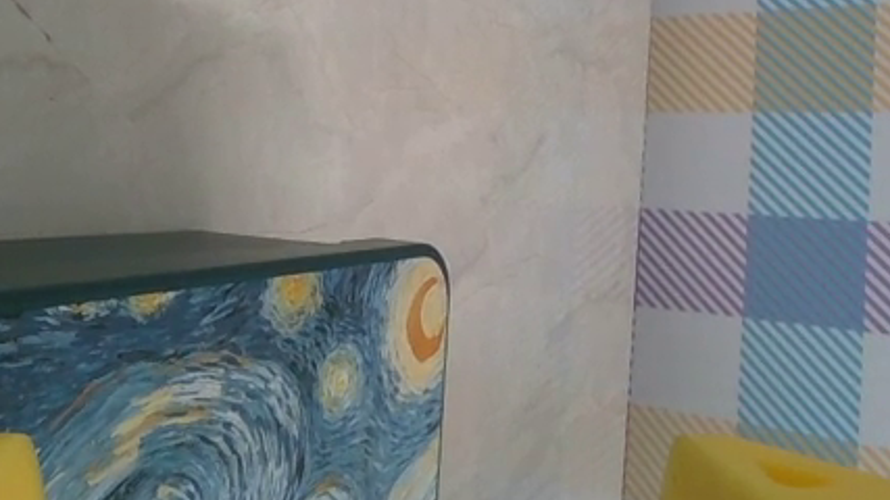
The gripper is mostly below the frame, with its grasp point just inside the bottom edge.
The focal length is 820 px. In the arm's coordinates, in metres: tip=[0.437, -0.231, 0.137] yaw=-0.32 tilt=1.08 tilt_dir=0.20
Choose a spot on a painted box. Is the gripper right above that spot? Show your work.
Painted box: at (234, 419)
Where the gripper would land: (102, 422)
Error right in the picture ~ 0.029 m
Error up in the picture ~ -0.007 m
Picture right, in the arm's axes = (cos(yaw), sin(yaw)) = (cos(-0.32), sin(-0.32)) = (0.949, -0.315)
Picture up, in the arm's axes = (-sin(yaw), cos(yaw)) = (0.315, 0.949)
Move = error right * picture right + error up * picture up = 0.029 * (0.949, -0.315) + (-0.007) * (0.315, 0.949) = (0.025, -0.016) m
Target = tip + move = (0.437, -0.231) + (0.025, -0.016) = (0.462, -0.247) m
Distance to move = sqrt(0.025**2 + (-0.016)**2) = 0.030 m
Lined up (within 0.02 m)? 0.030 >= 0.02, so no
